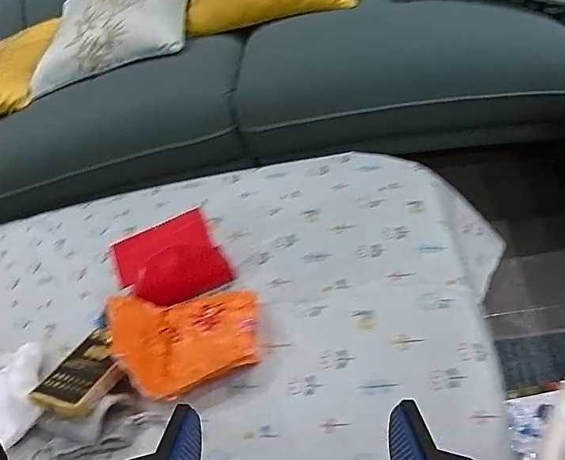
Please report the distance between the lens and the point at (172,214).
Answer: 51.3 centimeters
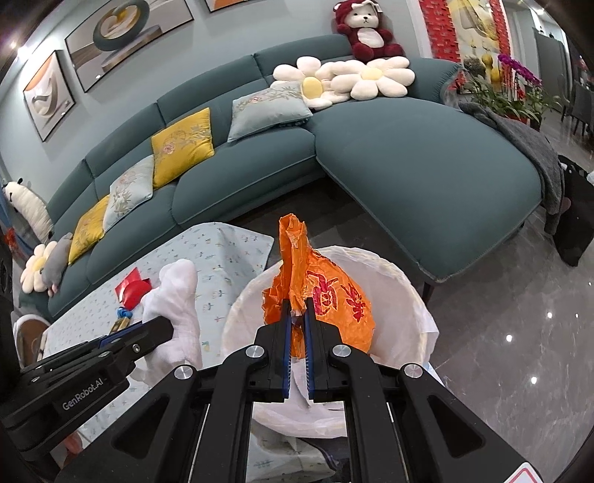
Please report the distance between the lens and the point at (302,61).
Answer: 110.3 centimeters
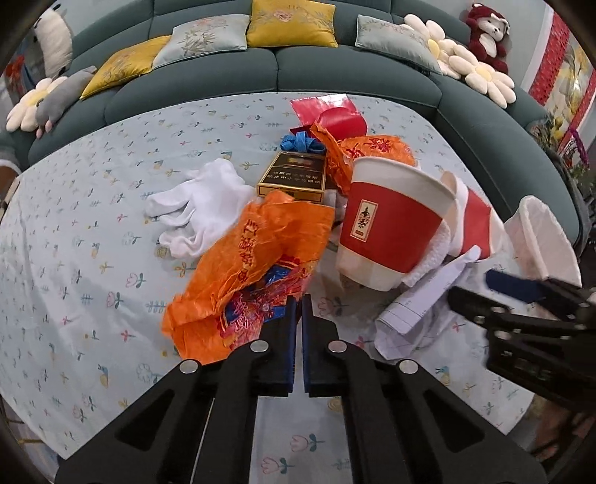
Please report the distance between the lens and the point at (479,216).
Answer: 17.6 centimeters
